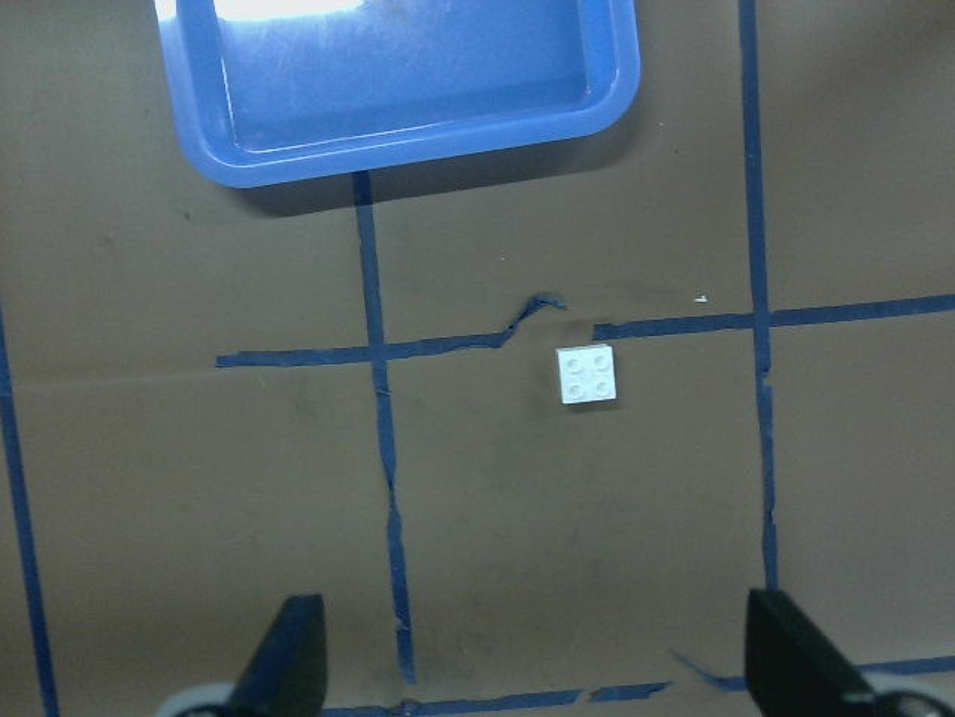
Query: from the fingertips, is the blue tray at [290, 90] under 23 cm away
Result: No
Query: If the gripper moves 20 cm in the direction it points, is it still short of the white block, or not?
Result: Yes
Query: What move in the plane at right angles to the fingers makes the tool tip face the white block head-on in cm?
Result: The move is 5.0 cm to the right and 2.4 cm up.
